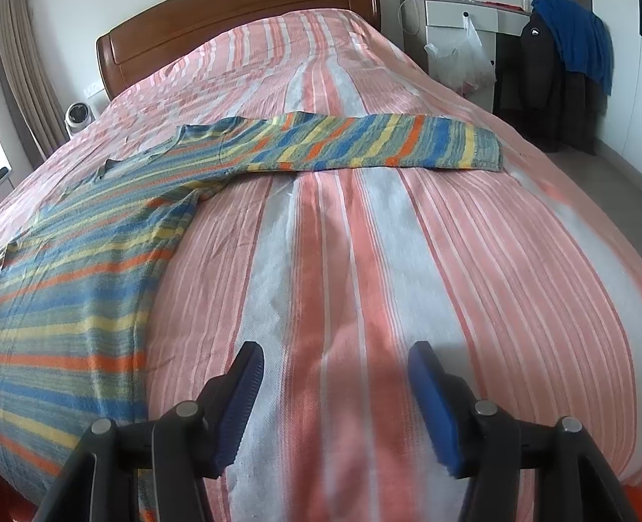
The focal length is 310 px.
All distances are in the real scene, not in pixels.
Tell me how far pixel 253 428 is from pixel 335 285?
3.49 inches

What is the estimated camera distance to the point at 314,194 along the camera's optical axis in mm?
240

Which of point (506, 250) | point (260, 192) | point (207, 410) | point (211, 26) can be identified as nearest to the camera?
point (207, 410)

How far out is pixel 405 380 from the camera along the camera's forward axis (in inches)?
4.79

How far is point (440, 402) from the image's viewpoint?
7.5 centimetres

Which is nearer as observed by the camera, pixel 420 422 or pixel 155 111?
pixel 420 422

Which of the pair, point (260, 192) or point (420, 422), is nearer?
point (420, 422)

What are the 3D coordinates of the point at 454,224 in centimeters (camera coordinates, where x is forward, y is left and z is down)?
(18.1, -8.3, -2.3)

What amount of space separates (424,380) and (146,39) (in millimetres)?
2191

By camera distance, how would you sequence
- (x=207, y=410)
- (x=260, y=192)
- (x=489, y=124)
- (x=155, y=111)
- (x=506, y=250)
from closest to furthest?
(x=207, y=410)
(x=506, y=250)
(x=260, y=192)
(x=489, y=124)
(x=155, y=111)

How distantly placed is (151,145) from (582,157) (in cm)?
211.6

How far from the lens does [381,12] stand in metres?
1.460

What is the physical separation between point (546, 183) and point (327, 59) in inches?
35.97

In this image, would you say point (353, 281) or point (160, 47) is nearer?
point (353, 281)

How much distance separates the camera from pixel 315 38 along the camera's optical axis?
120.2 cm

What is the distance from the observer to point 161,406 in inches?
5.24

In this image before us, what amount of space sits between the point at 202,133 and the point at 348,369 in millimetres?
431

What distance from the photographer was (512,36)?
1163 millimetres

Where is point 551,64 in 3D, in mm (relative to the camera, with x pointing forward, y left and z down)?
(1066, -1217, -1074)

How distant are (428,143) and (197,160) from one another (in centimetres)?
26.7

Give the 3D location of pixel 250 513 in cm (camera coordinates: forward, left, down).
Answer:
(9.6, 3.1, 10.5)

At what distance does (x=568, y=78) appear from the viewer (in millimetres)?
1093

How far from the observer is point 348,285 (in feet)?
0.564
